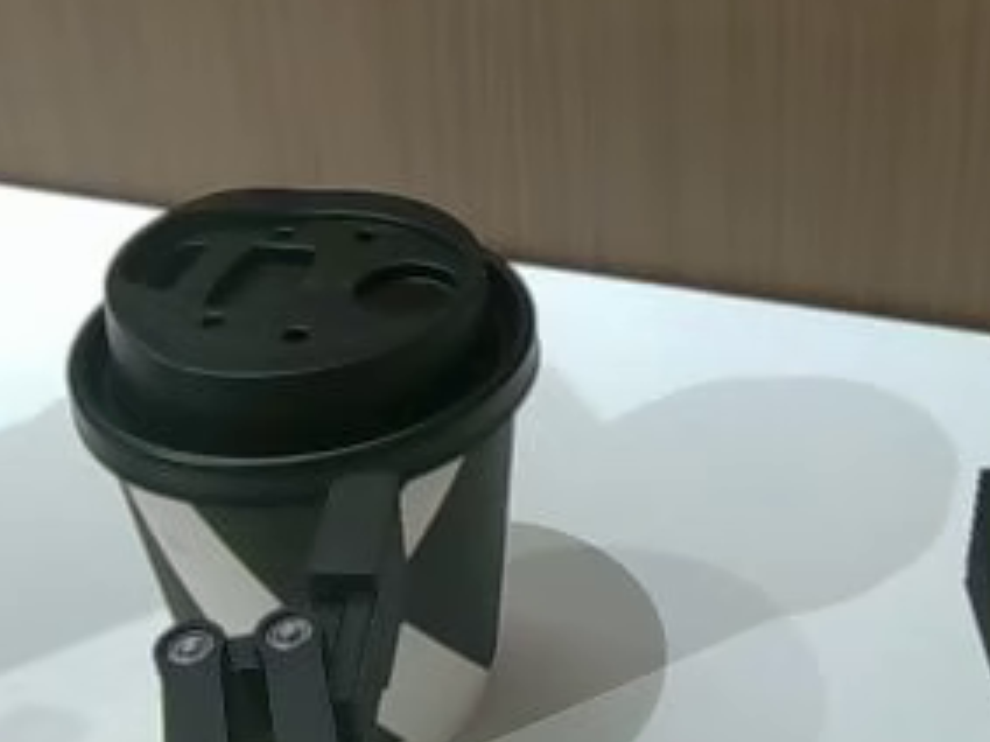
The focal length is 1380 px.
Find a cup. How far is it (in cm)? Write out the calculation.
Location: (281, 348)
Opposite edges: (87, 444), (506, 502)
Span in the image = √((506 - 87)² + (502 - 444)²) = 423 px
True span ≈ 7.9 cm
Depth = focal length · true span / span in the image = 1380 · 7.9 / 423 = 25.8 cm
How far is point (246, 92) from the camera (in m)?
0.486
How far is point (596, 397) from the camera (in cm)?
40.8
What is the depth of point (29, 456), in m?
0.387
